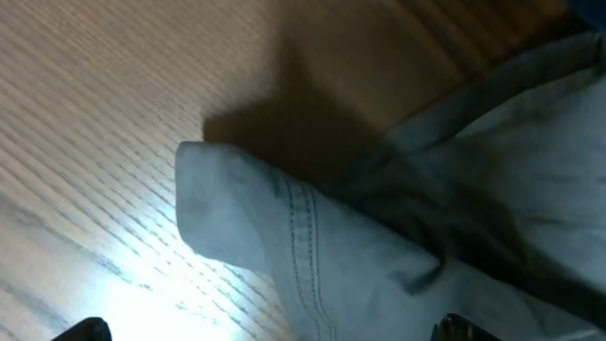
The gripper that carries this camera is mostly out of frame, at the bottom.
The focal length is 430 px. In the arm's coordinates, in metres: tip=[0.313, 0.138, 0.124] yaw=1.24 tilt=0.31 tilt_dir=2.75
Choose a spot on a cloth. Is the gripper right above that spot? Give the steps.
Cloth: at (505, 220)
Going straight down, the gripper lands at: (266, 226)
Gap right in the picture ≈ 0.128 m
Gap up in the picture ≈ -0.001 m
Picture right, in the arm's axes = (cos(yaw), sin(yaw)) = (cos(1.24), sin(1.24)) = (0.325, 0.946)
Picture up, in the arm's axes = (-sin(yaw), cos(yaw)) = (-0.946, 0.325)
Move = gap right × picture right + gap up × picture up = 0.128 × (0.325, 0.946) + (-0.001) × (-0.946, 0.325) = (0.043, 0.121) m
Target = tip + move = (0.313, 0.138) + (0.043, 0.121) = (0.356, 0.259) m
Length of the move = √(0.043² + 0.121²) = 0.128 m
Lined up (within 0.02 m)? 0.128 ≥ 0.02, so no
